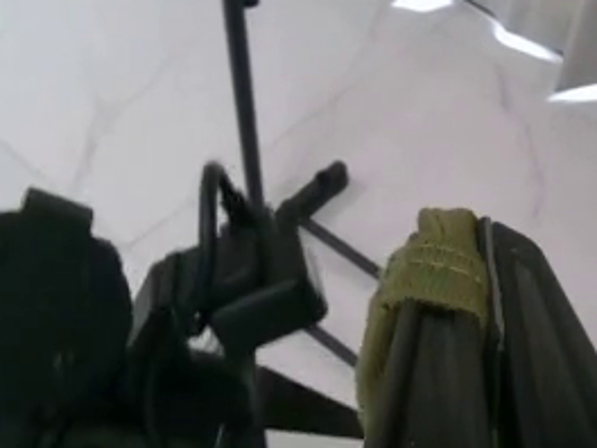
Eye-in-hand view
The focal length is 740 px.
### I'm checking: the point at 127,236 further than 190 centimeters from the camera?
no

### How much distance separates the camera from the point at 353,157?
about 134 centimeters

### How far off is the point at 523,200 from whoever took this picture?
about 127 centimeters

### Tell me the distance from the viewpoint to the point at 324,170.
about 127 centimeters

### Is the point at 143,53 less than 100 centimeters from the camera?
no

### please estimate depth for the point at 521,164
about 132 centimeters

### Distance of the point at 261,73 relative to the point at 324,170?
about 31 centimeters

